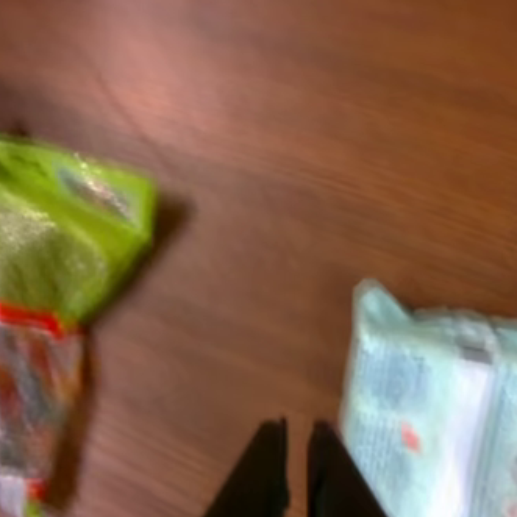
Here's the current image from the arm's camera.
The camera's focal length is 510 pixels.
What lateral offset separates the teal packet at pixel column 466, row 378 from the gripper's fingertips?
=> It's 61 mm to the right.
How far forward, along the gripper's axis, is the teal packet at pixel column 466, row 378 from the tips of the jaws?
=> Estimated 77 mm.
